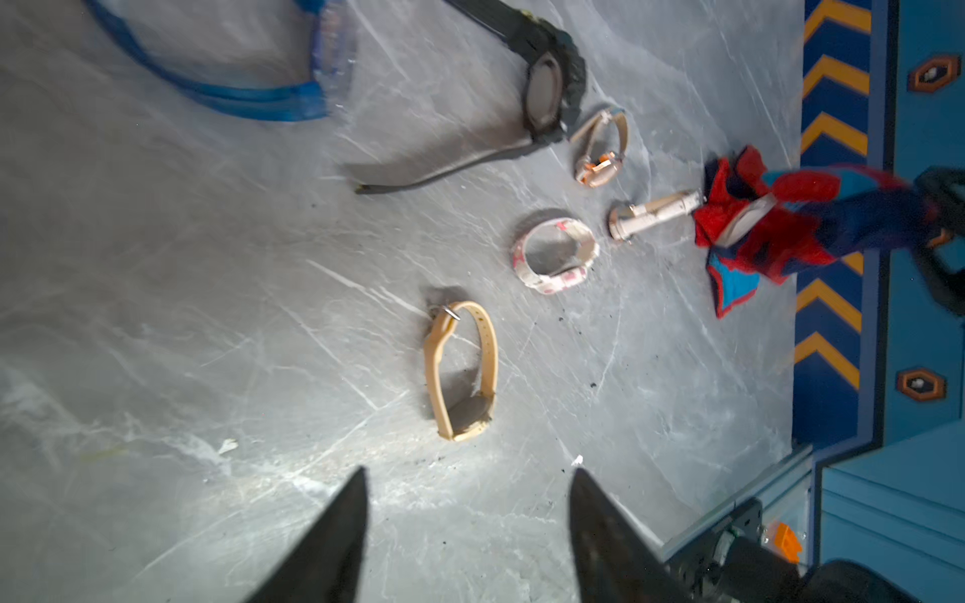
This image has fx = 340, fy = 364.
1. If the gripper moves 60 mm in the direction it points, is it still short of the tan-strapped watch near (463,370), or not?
yes
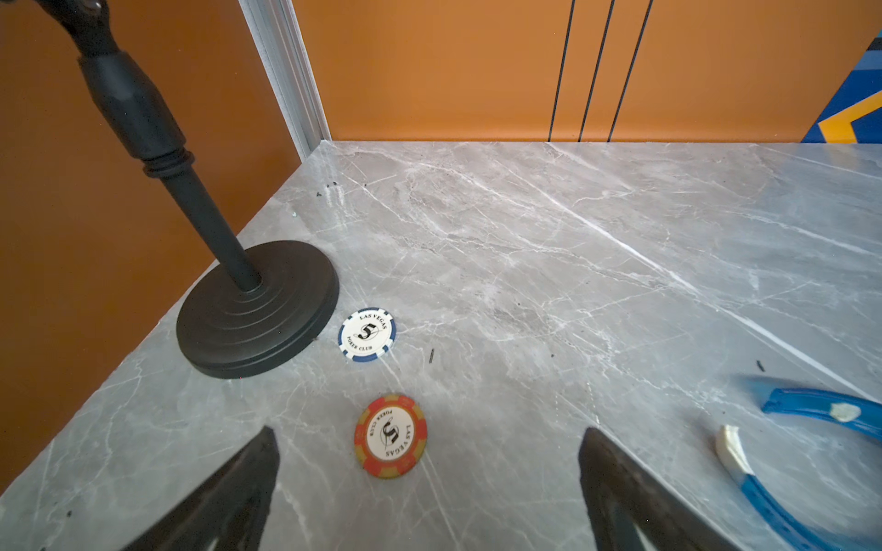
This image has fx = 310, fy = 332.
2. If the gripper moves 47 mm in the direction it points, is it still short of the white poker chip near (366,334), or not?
yes
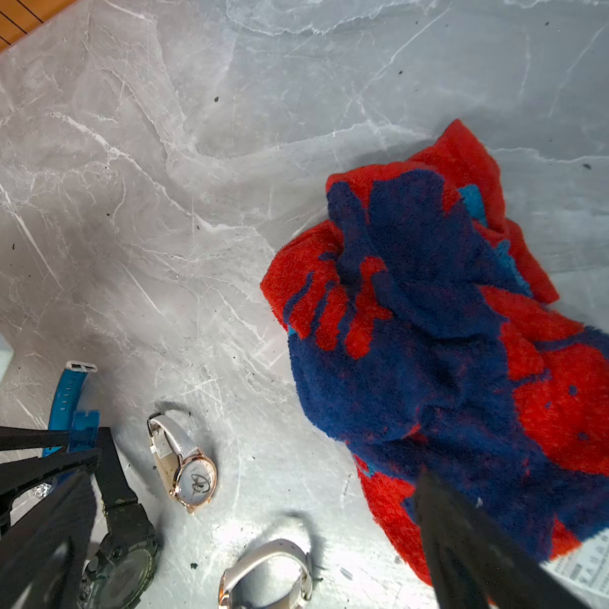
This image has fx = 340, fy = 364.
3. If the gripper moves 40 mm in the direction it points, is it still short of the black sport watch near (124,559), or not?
yes
